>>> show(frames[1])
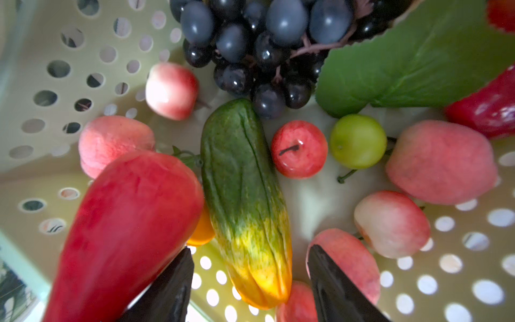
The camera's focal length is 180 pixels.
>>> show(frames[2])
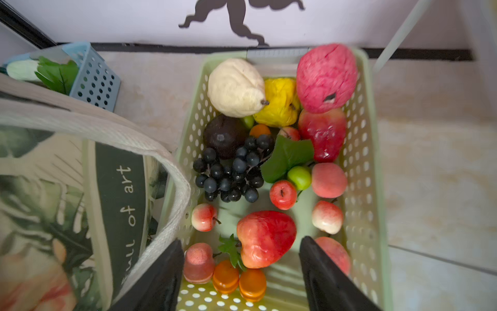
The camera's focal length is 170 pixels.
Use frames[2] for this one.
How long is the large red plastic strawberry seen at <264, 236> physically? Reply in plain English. 8.3 cm or so.
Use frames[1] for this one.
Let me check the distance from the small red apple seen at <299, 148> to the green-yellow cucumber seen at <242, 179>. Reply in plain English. I get 4.4 cm.
